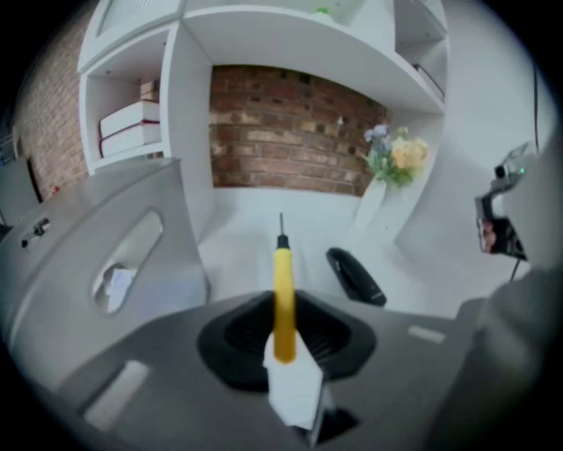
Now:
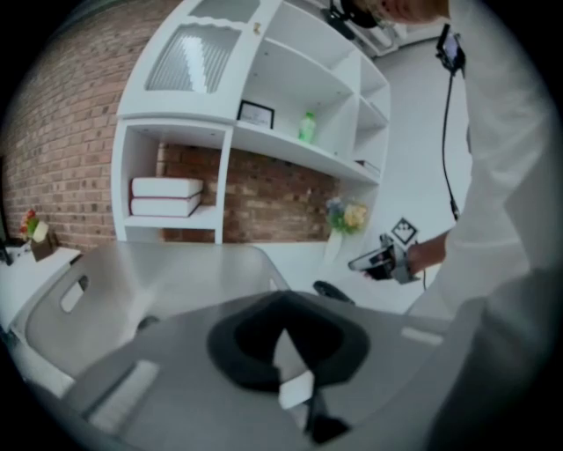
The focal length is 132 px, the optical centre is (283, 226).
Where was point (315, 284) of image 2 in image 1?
[329, 252]
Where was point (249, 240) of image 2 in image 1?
[254, 185]
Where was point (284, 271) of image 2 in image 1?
[288, 229]
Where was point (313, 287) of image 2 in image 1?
[326, 258]
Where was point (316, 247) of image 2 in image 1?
[344, 201]
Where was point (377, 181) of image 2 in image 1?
[441, 109]
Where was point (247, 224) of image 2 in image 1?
[251, 163]
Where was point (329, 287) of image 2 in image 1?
[349, 261]
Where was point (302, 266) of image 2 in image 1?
[320, 224]
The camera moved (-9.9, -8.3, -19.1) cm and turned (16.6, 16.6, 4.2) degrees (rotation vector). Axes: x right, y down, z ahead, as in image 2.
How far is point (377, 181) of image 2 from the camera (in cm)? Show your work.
Match in image 1: (441, 109)
Lens distortion: too large to triangulate
Depth by eye ≈ 56.5 cm
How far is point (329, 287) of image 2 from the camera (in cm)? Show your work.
Match in image 1: (349, 261)
Lens distortion: too large to triangulate
Depth by eye ≈ 47.1 cm
